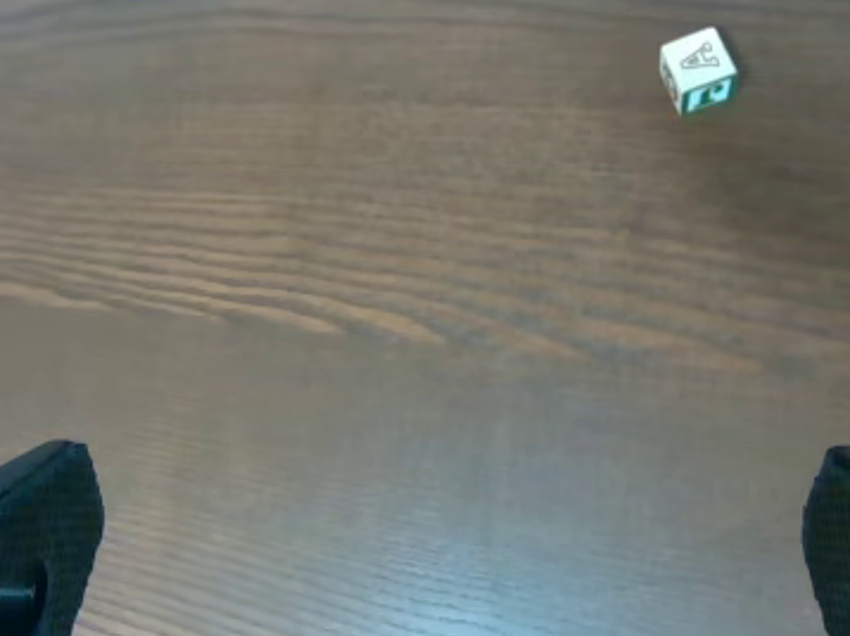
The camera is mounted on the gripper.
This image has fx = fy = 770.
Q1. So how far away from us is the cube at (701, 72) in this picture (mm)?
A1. around 397 mm

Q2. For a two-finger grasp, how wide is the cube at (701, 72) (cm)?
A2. around 3.4 cm

